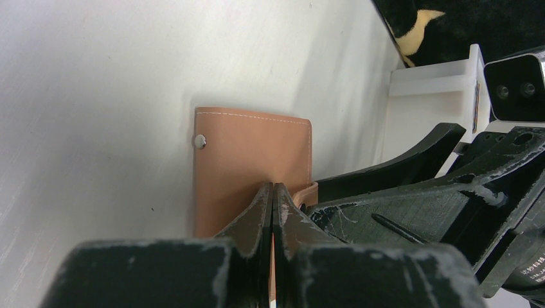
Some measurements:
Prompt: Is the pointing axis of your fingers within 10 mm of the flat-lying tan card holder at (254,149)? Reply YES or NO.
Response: NO

